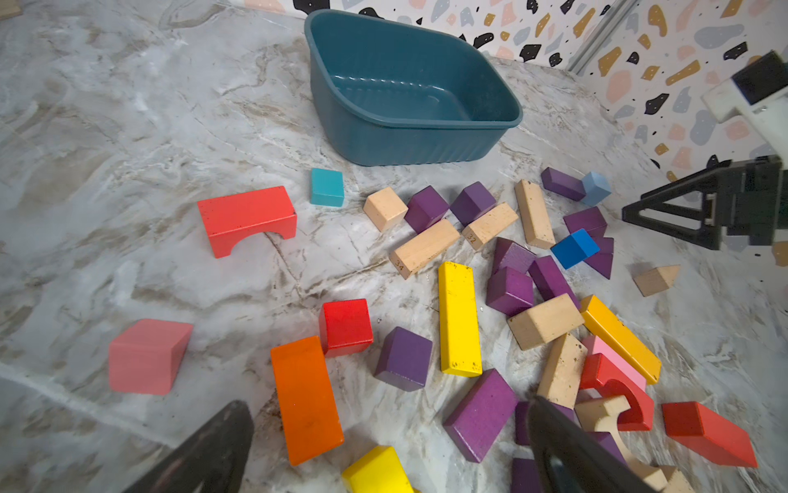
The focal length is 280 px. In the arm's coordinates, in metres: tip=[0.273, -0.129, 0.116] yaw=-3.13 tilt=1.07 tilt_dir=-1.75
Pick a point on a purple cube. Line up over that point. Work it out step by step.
Purple cube: at (402, 358)
Spot straight below the gripper: (339, 424)
Error right in the image ≈ 0.036 m
Error up in the image ≈ 0.036 m
Image right, in the arm's axes = (cos(yaw), sin(yaw)) = (cos(-3.13), sin(-3.13)) = (-1.000, -0.012)
Image up, in the arm's axes = (-sin(yaw), cos(yaw)) = (0.012, -1.000)
Move = error right * image right + error up * image up = 0.036 * (-1.000, -0.012) + 0.036 * (0.012, -1.000) = (-0.036, -0.036) m
Target = tip + move = (0.273, -0.129) + (-0.036, -0.036) = (0.237, -0.165) m
Distance to move = sqrt((-0.036)^2 + (-0.036)^2) = 0.051 m
Lined up before the move (within 0.02 m)? 0.051 >= 0.02, so no
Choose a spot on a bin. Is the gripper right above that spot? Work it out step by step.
Bin: at (408, 140)
Spot straight below the gripper: (339, 424)
Error right in the image ≈ 0.039 m
Error up in the image ≈ 0.221 m
Image right, in the arm's axes = (cos(yaw), sin(yaw)) = (cos(-3.13), sin(-3.13)) = (-1.000, -0.012)
Image up, in the arm's axes = (-sin(yaw), cos(yaw)) = (0.012, -1.000)
Move = error right * image right + error up * image up = 0.039 * (-1.000, -0.012) + 0.221 * (0.012, -1.000) = (-0.036, -0.221) m
Target = tip + move = (0.273, -0.129) + (-0.036, -0.221) = (0.237, -0.350) m
Distance to move = sqrt((-0.036)^2 + (-0.221)^2) = 0.224 m
Lined up (within 0.02 m)? 0.224 >= 0.02, so no
